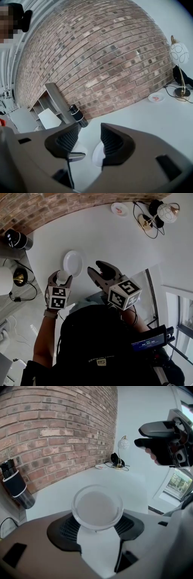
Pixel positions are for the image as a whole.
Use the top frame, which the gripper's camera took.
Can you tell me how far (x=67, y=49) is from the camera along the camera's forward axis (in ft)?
1.318

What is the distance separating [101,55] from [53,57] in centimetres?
50.2

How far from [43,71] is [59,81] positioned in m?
0.314

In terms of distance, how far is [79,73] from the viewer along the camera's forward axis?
1.548ft

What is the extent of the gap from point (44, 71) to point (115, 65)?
788 millimetres

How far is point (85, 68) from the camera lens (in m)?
0.454

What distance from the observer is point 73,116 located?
49.2 cm

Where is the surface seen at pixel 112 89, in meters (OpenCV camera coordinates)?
(0.135, -0.060, 0.490)

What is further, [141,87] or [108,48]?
[141,87]

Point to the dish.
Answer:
(97, 154)

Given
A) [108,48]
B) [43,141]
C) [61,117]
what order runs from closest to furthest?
[43,141] → [108,48] → [61,117]

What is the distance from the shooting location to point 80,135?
0.449m

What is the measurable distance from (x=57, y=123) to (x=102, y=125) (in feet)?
1.509

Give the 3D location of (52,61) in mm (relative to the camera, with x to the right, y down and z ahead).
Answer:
(-465, -388, 452)

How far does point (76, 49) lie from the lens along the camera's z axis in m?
0.400

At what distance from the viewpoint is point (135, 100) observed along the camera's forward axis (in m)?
0.495

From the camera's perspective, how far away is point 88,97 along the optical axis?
21.42 inches

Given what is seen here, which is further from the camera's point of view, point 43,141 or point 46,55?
point 46,55
